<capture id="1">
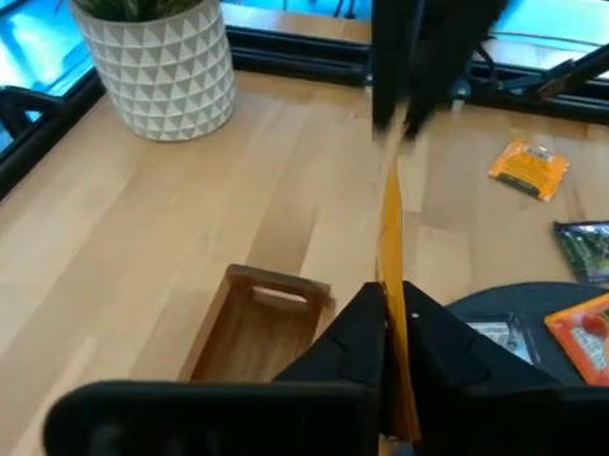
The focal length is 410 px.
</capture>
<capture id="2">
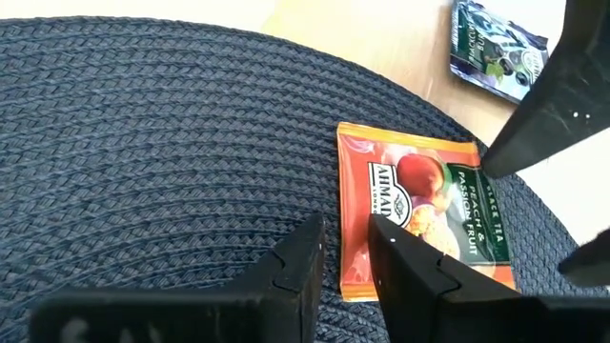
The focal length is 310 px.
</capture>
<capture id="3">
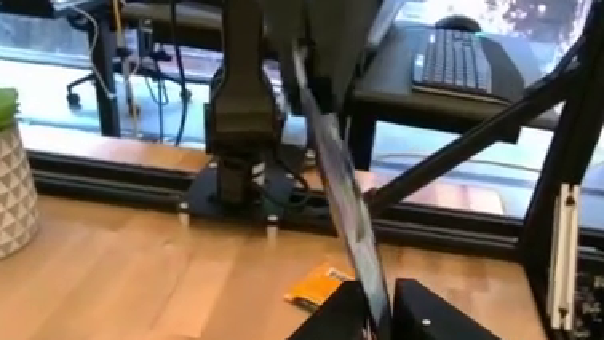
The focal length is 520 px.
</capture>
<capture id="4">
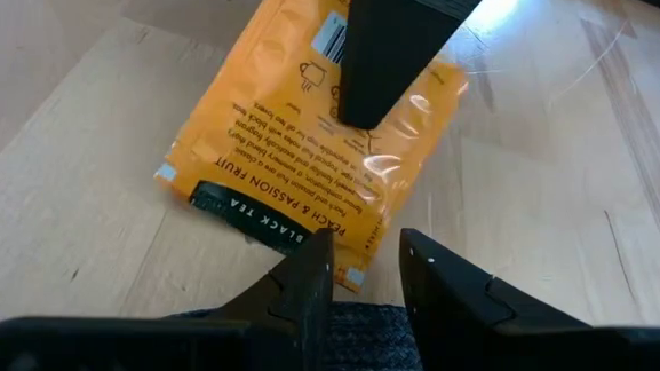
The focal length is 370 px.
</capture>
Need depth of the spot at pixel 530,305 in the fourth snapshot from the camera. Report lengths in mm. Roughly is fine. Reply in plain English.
The depth is 64 mm.

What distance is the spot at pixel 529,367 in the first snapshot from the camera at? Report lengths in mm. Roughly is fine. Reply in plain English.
It's 61 mm away.

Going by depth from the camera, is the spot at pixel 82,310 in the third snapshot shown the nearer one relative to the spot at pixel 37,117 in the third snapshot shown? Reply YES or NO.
YES.

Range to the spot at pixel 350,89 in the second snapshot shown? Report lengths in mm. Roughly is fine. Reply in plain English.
Depth: 131 mm.

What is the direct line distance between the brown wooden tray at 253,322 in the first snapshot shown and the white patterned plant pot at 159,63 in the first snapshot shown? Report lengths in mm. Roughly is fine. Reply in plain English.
Close to 249 mm.

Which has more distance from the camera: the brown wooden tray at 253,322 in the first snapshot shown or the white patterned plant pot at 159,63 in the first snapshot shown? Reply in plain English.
I think the white patterned plant pot.

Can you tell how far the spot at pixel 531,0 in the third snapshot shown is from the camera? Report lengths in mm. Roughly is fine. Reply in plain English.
Its depth is about 3029 mm.

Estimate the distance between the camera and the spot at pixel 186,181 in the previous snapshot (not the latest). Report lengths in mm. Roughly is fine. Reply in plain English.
Close to 686 mm.

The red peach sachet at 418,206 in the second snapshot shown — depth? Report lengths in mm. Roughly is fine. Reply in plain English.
Around 116 mm.

